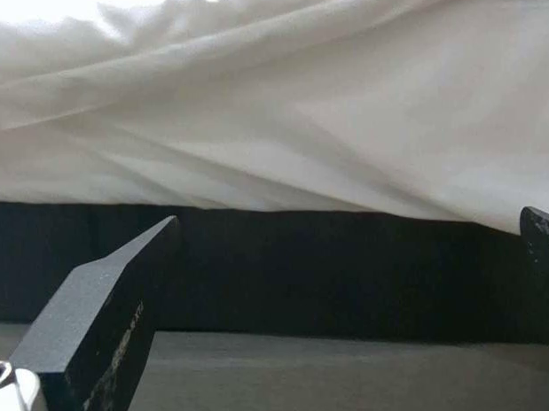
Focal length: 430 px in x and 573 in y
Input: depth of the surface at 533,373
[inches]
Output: Looks like 22.3 inches.
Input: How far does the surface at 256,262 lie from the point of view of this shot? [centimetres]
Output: Around 50.6 centimetres.
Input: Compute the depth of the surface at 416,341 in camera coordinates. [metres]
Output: Depth: 0.544 metres.
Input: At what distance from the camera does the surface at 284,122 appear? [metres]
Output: Estimated at 0.425 metres.
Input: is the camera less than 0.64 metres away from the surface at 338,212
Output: Yes
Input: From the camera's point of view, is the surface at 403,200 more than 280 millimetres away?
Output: Yes
